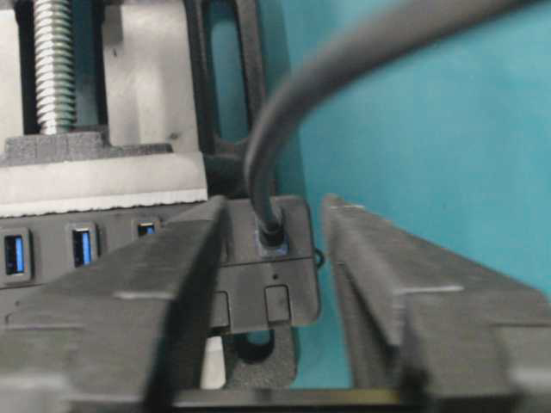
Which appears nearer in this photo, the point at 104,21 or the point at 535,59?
the point at 104,21

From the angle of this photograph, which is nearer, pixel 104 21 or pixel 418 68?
pixel 104 21

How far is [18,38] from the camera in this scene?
0.22 meters

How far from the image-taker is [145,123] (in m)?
0.22

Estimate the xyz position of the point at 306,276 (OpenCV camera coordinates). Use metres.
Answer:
(0.012, 0.021, 0.191)

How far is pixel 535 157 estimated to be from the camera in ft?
0.88

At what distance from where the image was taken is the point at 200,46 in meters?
0.24

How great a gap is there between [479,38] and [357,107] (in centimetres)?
7.2

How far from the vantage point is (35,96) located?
22.3cm

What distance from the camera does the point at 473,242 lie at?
259mm

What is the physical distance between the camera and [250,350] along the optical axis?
0.23 meters

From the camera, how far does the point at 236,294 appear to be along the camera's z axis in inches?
7.37

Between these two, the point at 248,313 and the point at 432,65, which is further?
the point at 432,65

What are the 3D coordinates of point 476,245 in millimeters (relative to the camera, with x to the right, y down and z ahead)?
(95, 15, 259)

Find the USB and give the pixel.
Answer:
[273, 235]

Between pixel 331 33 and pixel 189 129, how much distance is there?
0.09 meters

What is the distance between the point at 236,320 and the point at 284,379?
56 mm

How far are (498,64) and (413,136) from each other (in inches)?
2.28
